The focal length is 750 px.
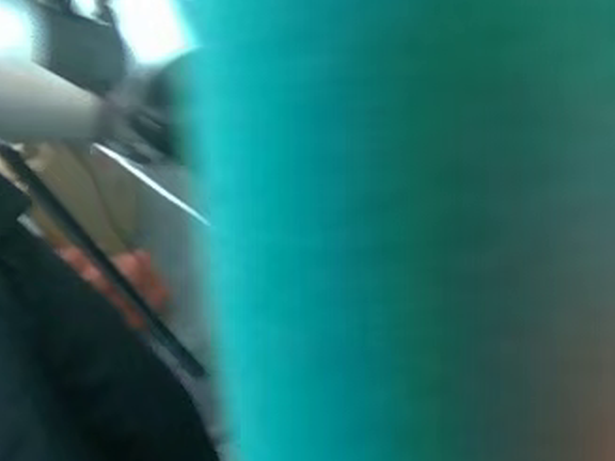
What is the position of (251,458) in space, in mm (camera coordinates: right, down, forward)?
(-4, 18, 57)

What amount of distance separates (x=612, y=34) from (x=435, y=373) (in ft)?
0.10

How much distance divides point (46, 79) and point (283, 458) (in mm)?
289

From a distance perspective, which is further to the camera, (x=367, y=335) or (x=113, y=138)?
(x=113, y=138)

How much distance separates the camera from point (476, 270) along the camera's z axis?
0.180 feet

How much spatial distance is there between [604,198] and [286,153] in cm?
2.6

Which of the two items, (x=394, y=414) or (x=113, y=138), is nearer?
(x=394, y=414)

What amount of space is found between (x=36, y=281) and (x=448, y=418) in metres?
0.86

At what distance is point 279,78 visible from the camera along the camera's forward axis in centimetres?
5.5

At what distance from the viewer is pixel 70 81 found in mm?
321

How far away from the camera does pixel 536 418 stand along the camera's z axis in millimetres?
55

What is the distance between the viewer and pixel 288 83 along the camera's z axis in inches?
2.15

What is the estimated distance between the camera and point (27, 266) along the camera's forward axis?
858 mm

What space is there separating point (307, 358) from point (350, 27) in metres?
0.02

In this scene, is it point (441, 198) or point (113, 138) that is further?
point (113, 138)

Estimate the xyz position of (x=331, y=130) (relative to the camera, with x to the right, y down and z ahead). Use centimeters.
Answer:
(0.2, -0.7, 5.5)

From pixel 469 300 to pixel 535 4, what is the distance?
22 millimetres

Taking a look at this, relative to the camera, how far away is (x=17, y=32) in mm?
309

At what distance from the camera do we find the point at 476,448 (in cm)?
5.4

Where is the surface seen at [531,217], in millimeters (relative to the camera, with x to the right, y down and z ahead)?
(17, -1, 56)

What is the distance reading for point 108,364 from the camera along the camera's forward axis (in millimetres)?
866
